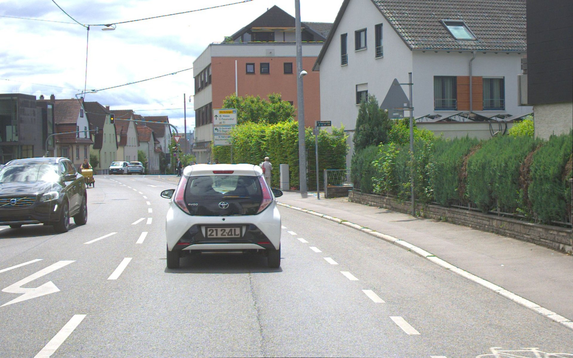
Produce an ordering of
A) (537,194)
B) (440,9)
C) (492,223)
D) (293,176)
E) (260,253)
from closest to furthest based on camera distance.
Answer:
1. (260,253)
2. (537,194)
3. (492,223)
4. (293,176)
5. (440,9)

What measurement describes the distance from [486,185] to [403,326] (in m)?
10.9

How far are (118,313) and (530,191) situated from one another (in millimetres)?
9475

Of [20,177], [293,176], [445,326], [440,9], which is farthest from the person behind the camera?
[440,9]

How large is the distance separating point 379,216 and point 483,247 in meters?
9.24

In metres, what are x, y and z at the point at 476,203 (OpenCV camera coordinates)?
(3.94, 0.57, 21.02)

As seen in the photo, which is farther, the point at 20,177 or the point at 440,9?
the point at 440,9

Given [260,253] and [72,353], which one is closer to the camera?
[72,353]

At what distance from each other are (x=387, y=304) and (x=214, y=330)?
251 centimetres

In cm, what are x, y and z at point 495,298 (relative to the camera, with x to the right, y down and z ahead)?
(238, 138, 1155)

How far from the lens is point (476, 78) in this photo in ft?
162

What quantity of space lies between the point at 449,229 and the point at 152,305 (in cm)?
1100

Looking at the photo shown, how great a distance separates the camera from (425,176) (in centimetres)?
2454

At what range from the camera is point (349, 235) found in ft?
69.4

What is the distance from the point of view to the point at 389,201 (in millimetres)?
29567

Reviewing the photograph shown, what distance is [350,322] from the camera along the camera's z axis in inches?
386

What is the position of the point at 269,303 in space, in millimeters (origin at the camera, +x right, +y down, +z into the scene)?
(-168, 1371, 10974)

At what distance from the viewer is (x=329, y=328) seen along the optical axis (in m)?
9.24

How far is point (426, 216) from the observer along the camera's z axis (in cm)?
2493

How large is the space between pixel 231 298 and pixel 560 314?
3528mm

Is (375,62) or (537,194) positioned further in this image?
(375,62)

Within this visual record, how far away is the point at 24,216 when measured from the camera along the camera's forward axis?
21.7 metres

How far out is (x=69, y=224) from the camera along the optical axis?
22259 mm
